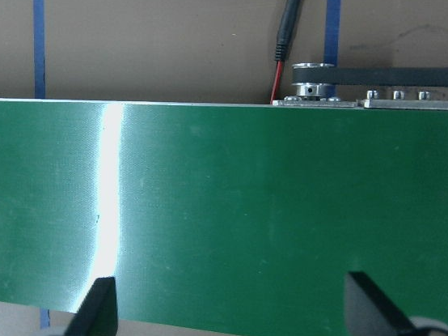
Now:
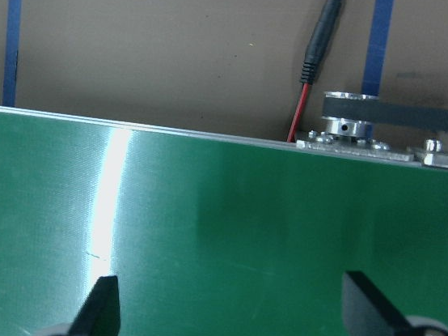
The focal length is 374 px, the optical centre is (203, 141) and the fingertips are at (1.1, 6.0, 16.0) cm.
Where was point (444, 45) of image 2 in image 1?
[383, 21]
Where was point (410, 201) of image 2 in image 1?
[357, 136]
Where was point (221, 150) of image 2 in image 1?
[204, 114]
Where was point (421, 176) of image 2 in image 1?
[364, 117]
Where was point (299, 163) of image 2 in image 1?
[274, 117]
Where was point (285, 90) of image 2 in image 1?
[264, 68]
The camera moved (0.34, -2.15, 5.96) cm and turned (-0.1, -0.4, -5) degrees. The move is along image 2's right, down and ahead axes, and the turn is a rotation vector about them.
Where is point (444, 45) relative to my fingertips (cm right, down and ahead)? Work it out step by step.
Match in image 1: (383, 21)
Lens distortion: small
Corrected for the turn = (383, 21) rotated by (0.1, 0.4, 5) degrees = (396, 36)
Disparity in x = 396 - 444 = -48 px
Pixels from centre = 396 - 203 = 193 px
Depth = (focal length · move right - pixels from centre · move ahead) / disparity = (374 · 0.34 - 193 · 5.96) / (-48) = (127.16 - 1150.28) / (-48) = -1023.12 / (-48) = 21.3 cm
Right of the camera ≈ 13.9 cm
Down from the camera ≈ -5.5 cm
Offset = (right, down, depth) - fingertips = (13.9, -5.5, 21.3) - (1.1, 6.0, 16.0) = (12.8, -11.5, 5.3) cm
Between the fingers? no
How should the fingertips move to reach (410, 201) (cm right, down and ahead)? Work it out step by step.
Match in image 1: (357, 136)
Lens distortion: small
Corrected for the turn = (357, 136) rotated by (0.1, 0.4, 5) degrees = (360, 149)
Disparity in y = 149 - 201 = -52 px
Pixels from centre = 149 - 141 = 8 px
Depth = (focal length · move down - pixels from centre · move ahead) / disparity = (374 · (-2.15) - 8 · 5.96) / (-52) = (-804.1 - 47.68) / (-52) = -851.78 / (-52) = 16.4 cm
Right of the camera = (x - centre x) · depth / focal length = (410 - 203) · 16.4 / 374 = 9.1 cm
Down from the camera = (y - centre y) · depth / focal length = (201 - 141) · 16.4 / 374 = 2.6 cm
Offset = (right, down, depth) - fingertips = (9.1, 2.6, 16.4) - (1.1, 6.0, 16.0) = (8.0, -3.4, 0.4) cm
Between the fingers? no
